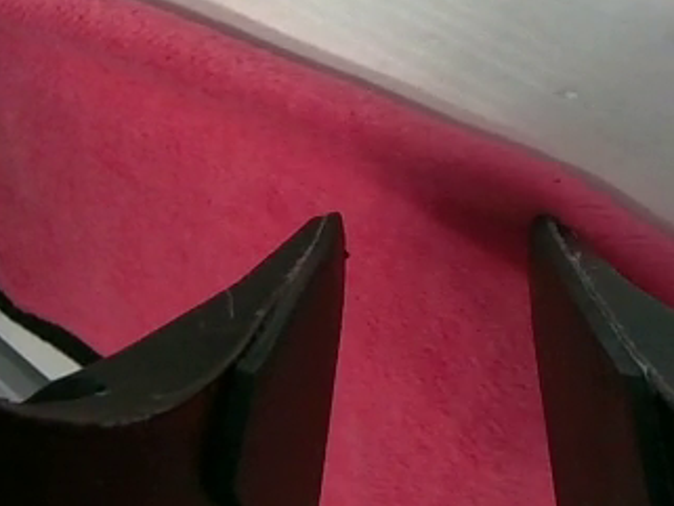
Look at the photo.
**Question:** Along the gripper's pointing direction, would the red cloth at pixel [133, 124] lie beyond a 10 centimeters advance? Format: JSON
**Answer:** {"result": false}

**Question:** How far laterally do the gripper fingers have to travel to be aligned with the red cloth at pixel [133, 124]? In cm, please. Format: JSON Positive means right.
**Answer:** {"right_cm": -7.7}

